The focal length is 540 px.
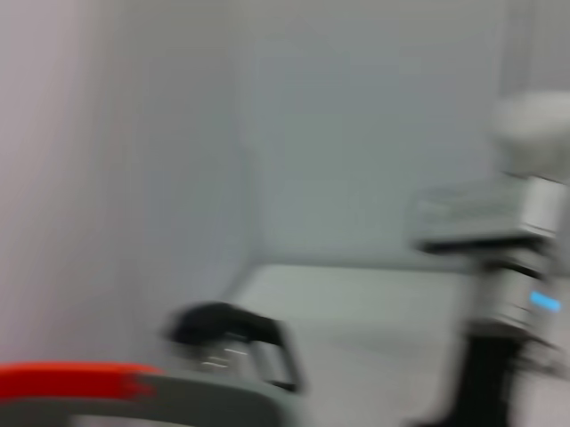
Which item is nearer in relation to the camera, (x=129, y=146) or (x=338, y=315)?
(x=129, y=146)

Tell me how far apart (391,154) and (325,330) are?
0.289 metres

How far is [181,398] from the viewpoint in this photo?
348mm

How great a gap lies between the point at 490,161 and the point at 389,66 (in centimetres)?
20.1

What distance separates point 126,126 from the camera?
602mm

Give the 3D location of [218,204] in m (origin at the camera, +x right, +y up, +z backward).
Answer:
(-0.096, 0.021, -0.856)

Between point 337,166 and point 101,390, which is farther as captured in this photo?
point 337,166

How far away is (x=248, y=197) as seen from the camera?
915 millimetres

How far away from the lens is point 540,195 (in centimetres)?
43.0

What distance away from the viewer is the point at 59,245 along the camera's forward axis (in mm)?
510

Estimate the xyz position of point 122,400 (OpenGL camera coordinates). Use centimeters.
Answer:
(-10.4, -12.2, -36.3)

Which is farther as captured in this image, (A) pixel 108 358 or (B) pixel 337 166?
(B) pixel 337 166

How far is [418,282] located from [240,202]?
0.319 meters

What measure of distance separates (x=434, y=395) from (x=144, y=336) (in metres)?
0.339

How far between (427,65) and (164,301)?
48.5 centimetres

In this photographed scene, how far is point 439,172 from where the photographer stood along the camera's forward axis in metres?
0.818

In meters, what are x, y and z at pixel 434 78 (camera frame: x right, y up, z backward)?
(0.219, 0.196, -0.771)

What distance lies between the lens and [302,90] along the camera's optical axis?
0.826 meters

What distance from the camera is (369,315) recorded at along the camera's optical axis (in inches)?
29.48

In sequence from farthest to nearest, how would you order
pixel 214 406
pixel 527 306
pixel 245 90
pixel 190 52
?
pixel 245 90
pixel 190 52
pixel 527 306
pixel 214 406

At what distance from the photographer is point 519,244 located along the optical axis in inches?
16.36

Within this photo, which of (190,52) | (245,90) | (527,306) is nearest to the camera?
(527,306)

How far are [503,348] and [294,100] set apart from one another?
1.775 ft
